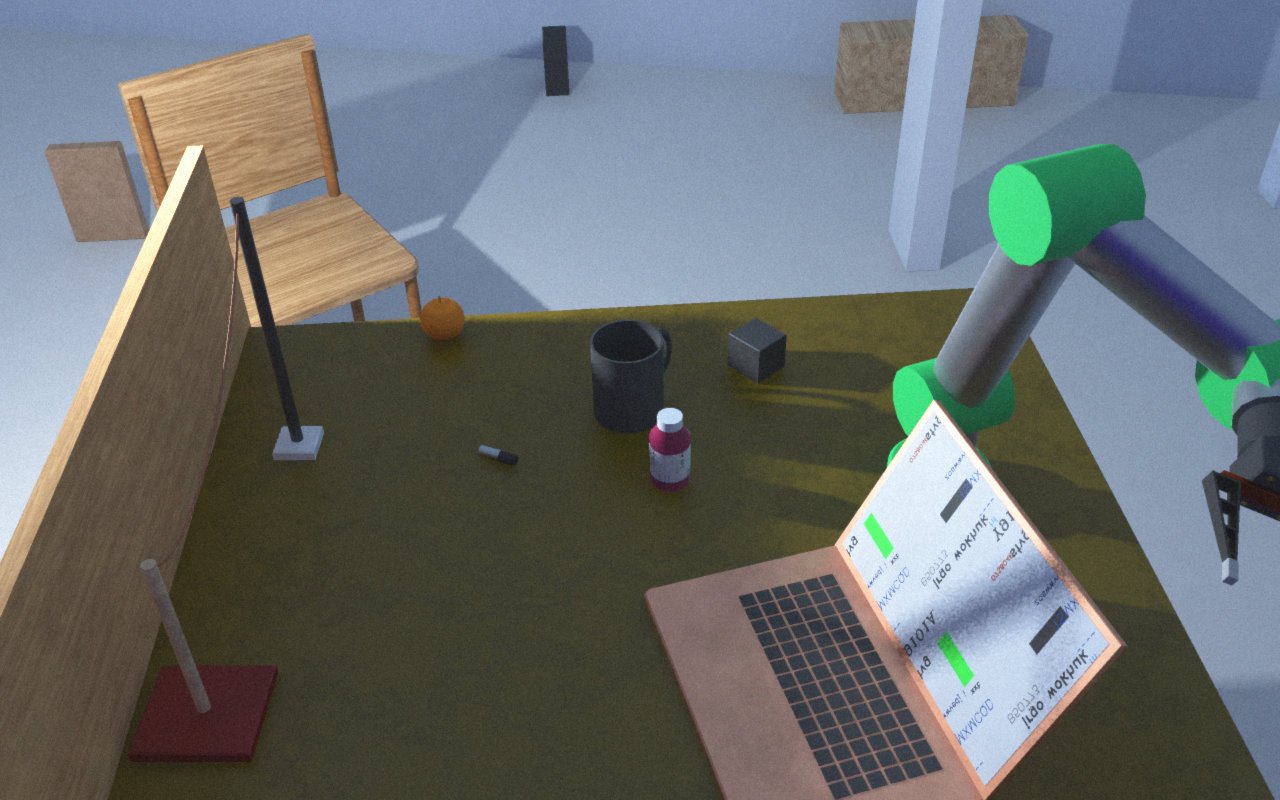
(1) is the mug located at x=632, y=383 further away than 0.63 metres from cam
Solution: Yes.
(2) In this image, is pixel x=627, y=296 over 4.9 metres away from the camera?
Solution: No.
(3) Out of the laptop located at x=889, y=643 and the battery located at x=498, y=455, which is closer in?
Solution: The laptop.
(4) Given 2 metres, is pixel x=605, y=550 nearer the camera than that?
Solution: Yes.
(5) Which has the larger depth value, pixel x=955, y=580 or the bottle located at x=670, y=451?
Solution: The bottle located at x=670, y=451.
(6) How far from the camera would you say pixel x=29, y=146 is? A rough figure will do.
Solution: 4.2 metres.
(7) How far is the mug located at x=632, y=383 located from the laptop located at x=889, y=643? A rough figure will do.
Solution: 0.5 metres.
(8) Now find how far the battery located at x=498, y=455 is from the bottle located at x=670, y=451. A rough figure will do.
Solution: 0.2 metres.
